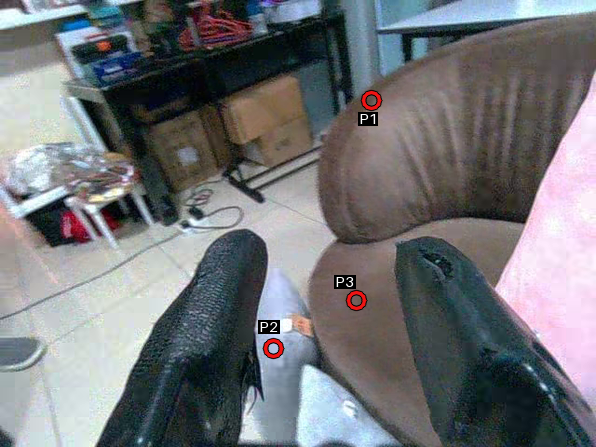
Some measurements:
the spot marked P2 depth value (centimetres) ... 66
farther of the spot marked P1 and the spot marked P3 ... spot marked P1
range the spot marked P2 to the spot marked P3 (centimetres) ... 17
